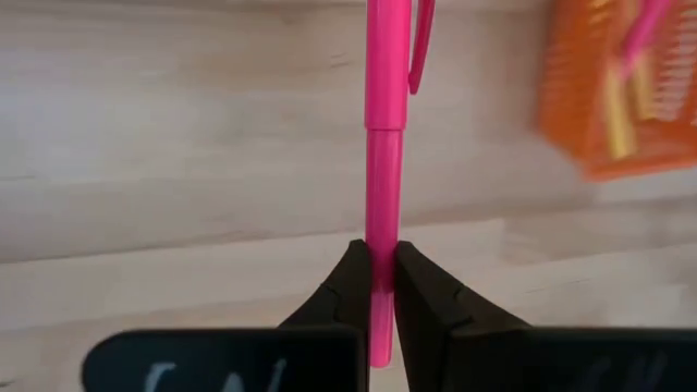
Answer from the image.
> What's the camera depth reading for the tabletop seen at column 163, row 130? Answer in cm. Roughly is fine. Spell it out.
Twenty centimetres.
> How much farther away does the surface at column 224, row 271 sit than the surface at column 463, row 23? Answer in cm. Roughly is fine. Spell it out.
Three centimetres.
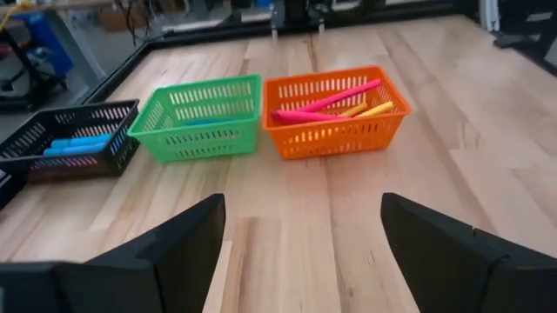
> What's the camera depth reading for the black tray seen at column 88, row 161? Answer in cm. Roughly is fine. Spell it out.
Thirty-two centimetres.
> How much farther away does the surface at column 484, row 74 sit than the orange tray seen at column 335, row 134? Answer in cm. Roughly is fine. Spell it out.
Twelve centimetres.
